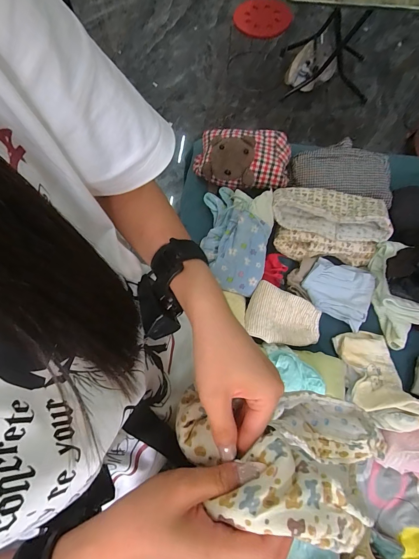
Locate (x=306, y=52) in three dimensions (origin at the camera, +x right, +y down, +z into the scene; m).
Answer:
(0.553, -1.292, 1.709)

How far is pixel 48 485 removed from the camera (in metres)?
0.175

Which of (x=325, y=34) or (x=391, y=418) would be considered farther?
(x=325, y=34)

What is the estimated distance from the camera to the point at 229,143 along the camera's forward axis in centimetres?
85.9

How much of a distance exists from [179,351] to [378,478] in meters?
0.584

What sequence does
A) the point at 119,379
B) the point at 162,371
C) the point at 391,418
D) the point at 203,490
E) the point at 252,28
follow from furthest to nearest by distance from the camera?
the point at 252,28
the point at 391,418
the point at 162,371
the point at 119,379
the point at 203,490

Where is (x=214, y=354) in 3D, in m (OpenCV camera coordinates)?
(0.004, 0.058, 0.233)

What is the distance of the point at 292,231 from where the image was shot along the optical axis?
81.9cm

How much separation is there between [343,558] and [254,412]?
1.816ft

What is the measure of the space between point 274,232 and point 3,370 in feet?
2.482

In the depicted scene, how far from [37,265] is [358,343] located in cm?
78.2

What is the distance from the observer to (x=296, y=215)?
32.91 inches

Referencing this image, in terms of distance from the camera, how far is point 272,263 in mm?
821

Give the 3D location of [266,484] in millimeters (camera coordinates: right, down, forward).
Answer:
(39, 140, 205)

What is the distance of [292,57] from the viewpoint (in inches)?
71.91

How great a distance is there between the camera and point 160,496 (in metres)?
0.211

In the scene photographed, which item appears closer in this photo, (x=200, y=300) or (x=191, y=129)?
(x=200, y=300)

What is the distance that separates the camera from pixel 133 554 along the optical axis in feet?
0.668

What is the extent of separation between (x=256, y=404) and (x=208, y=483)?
0.211ft

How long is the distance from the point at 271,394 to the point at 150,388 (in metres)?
0.153

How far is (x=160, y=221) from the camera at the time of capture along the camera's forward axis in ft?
1.004

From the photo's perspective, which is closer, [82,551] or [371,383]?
[82,551]

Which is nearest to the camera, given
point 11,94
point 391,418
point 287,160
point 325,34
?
point 11,94
